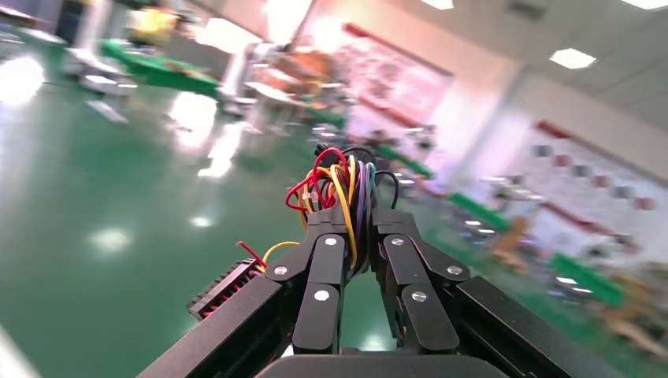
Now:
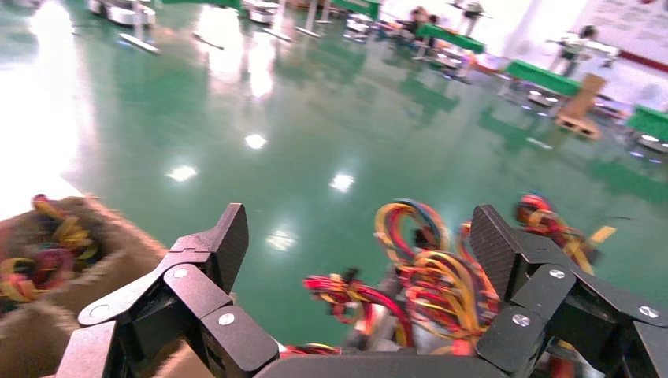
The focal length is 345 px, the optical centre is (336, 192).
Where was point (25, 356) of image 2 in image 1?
out of view
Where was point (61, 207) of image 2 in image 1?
out of view
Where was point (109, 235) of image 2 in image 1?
out of view
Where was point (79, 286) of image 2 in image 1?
out of view
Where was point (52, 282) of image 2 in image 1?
out of view
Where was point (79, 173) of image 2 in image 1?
out of view
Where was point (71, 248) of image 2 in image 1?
out of view
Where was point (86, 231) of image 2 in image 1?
out of view
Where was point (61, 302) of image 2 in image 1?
out of view
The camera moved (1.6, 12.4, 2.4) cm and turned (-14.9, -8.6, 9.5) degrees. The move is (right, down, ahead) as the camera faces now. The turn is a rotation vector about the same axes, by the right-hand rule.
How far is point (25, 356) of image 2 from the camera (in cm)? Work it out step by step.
Match in image 1: out of view, so can't triangulate
Depth ≈ 33.4 cm
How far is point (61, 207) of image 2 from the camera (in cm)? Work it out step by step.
Match in image 1: out of view, so can't triangulate
Depth ≈ 39.0 cm
